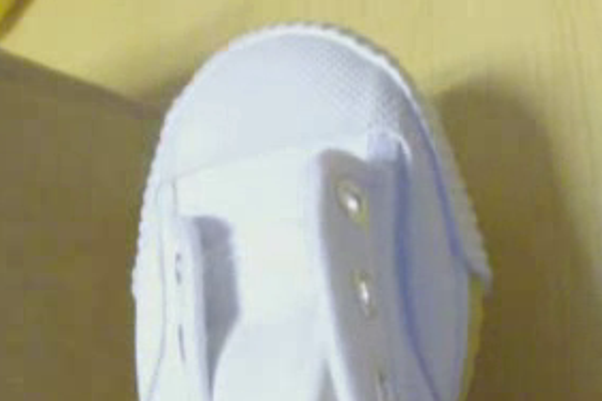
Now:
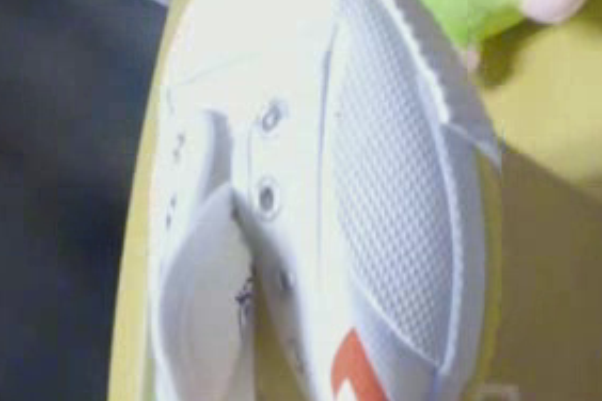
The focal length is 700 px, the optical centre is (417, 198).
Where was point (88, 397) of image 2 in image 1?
out of view
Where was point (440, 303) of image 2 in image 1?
moved
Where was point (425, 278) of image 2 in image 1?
moved
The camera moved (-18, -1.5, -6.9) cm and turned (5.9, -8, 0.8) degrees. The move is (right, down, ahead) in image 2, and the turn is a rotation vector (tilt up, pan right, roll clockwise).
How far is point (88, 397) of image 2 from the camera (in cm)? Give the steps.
In image 1: out of view, so can't triangulate
Estimated depth ≈ 76.6 cm
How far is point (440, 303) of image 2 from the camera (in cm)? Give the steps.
In image 1: it moved, so can't triangulate
Estimated depth ≈ 12.2 cm
